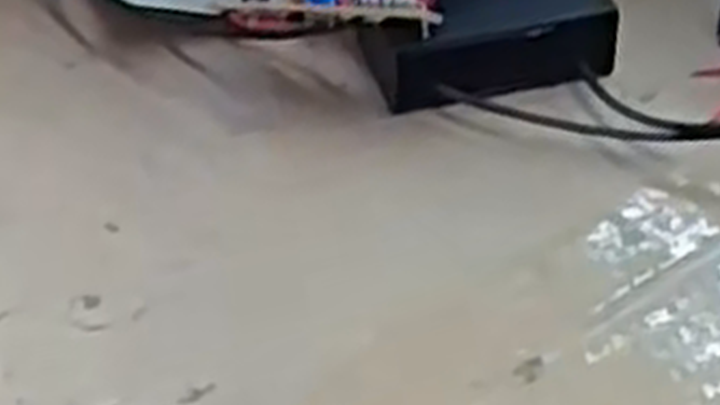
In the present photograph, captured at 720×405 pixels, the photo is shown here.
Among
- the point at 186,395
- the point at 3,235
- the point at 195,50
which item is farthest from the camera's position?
the point at 195,50

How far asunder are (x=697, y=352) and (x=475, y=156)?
0.208 feet

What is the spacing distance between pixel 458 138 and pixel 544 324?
5.4cm

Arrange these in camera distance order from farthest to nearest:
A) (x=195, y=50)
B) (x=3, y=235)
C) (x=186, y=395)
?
(x=195, y=50)
(x=3, y=235)
(x=186, y=395)

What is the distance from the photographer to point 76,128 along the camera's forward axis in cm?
32.1

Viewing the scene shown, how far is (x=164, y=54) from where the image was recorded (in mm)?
342

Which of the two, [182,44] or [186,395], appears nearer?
[186,395]

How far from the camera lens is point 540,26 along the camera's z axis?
1.048 feet

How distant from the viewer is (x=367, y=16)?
30.5 centimetres

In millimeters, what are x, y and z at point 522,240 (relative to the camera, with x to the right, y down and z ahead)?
(30, 7, 297)

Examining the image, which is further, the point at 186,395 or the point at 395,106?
the point at 395,106

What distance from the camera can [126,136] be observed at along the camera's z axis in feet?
1.047

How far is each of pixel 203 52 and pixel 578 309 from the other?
0.107 meters

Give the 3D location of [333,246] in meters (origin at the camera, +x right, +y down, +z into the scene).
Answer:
(-0.005, 0.008, 0.295)

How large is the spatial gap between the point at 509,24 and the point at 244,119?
57 mm

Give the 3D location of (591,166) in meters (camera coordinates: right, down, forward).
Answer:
(0.045, -0.007, 0.310)

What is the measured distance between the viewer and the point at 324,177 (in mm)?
310

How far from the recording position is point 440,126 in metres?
0.321

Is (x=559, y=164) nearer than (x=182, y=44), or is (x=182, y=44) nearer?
(x=559, y=164)

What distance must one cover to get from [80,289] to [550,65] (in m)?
0.107

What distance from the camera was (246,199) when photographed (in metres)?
0.303

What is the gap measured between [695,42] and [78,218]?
13.6cm

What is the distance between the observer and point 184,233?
11.68 inches
